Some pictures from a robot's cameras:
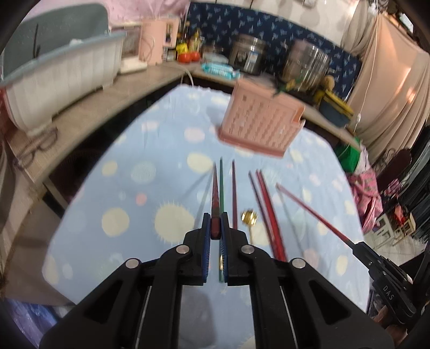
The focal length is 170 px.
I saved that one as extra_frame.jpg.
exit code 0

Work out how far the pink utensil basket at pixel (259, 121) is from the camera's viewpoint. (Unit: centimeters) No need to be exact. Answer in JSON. {"answer_cm": 34}
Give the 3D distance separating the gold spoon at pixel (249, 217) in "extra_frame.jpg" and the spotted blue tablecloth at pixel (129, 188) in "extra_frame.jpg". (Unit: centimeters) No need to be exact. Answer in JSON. {"answer_cm": 21}
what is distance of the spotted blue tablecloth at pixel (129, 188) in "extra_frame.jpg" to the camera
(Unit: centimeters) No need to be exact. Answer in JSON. {"answer_cm": 25}
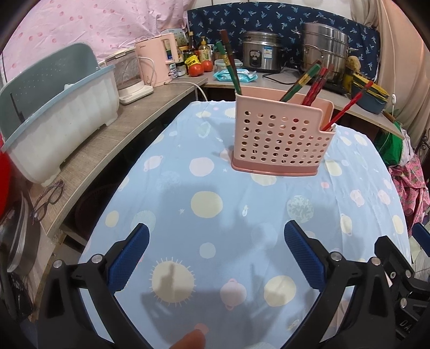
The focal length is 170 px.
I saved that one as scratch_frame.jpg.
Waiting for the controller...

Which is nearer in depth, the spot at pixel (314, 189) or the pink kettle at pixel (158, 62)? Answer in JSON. {"answer": "spot at pixel (314, 189)"}
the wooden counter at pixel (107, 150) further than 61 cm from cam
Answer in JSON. {"answer": false}
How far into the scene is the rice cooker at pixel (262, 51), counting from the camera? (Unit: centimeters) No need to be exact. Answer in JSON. {"answer_cm": 70}
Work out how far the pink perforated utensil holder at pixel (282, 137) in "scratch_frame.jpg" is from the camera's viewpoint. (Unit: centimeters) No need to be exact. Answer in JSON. {"answer_cm": 25}
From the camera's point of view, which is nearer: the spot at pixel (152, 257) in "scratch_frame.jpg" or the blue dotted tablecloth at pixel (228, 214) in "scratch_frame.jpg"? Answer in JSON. {"answer": "spot at pixel (152, 257) in \"scratch_frame.jpg\""}
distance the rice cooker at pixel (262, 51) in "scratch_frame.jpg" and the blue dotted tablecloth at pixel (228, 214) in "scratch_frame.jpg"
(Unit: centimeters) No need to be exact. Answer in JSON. {"answer_cm": 89}
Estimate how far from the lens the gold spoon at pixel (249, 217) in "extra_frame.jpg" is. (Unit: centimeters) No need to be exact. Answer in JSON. {"answer_cm": 26}
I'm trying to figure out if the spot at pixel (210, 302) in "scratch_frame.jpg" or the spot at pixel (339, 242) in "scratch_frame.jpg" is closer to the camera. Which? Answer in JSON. {"answer": "spot at pixel (210, 302) in \"scratch_frame.jpg\""}
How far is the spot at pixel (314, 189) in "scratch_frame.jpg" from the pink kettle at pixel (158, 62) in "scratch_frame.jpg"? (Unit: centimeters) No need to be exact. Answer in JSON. {"answer_cm": 74}
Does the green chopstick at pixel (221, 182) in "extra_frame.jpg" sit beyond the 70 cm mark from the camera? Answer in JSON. {"answer": false}
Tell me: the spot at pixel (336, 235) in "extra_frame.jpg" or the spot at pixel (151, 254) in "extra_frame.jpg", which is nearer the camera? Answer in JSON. {"answer": "spot at pixel (151, 254) in \"extra_frame.jpg\""}
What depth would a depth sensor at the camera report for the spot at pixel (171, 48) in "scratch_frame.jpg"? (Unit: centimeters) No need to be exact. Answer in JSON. {"answer_cm": 54}
